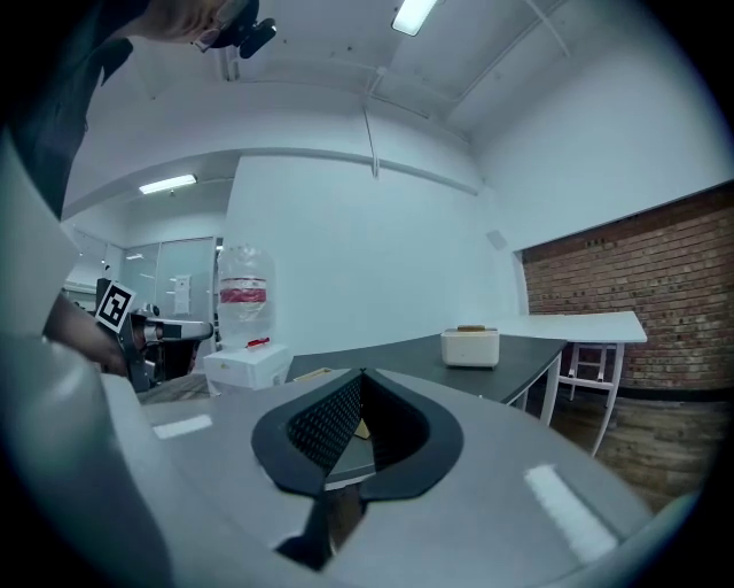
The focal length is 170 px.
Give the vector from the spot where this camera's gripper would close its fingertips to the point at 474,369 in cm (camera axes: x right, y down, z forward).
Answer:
(38.2, 21.8, 41.2)

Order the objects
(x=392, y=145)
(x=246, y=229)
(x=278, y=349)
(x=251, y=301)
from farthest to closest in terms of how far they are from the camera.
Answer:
(x=392, y=145) → (x=246, y=229) → (x=278, y=349) → (x=251, y=301)

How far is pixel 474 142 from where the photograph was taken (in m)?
1.545

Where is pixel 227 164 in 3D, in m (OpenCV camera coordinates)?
(-1.052, -0.959, 0.925)

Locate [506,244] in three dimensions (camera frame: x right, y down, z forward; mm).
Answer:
(1393, -471, 1425)

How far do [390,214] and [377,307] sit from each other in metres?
0.666

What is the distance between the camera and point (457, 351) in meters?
0.543

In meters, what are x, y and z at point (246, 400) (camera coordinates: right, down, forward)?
(-0.057, 0.052, 0.065)

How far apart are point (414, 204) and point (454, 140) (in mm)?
1286

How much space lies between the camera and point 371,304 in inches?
41.44

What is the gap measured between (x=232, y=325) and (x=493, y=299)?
1.937 m

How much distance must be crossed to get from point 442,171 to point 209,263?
353.2cm

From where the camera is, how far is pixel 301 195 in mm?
989

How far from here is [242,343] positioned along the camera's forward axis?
598 millimetres

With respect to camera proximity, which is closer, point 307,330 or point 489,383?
point 489,383

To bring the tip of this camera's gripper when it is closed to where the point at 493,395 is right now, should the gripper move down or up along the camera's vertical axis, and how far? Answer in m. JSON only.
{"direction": "down", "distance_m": 0.209}

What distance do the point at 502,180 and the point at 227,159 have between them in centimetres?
248.5

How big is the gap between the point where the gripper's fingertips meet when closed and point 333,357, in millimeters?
802

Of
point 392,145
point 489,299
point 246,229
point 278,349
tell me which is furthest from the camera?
point 489,299

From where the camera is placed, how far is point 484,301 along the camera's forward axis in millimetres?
1380

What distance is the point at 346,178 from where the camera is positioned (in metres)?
1.102

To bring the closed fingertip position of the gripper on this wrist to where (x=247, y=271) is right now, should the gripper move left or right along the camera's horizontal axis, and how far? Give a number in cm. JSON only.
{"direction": "left", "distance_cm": 47.6}

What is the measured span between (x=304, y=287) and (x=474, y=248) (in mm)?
1460

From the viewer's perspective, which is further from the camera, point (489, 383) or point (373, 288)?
point (373, 288)

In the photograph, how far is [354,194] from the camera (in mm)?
1105

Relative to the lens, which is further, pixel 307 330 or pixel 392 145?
pixel 392 145

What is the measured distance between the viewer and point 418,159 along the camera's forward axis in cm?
127.5
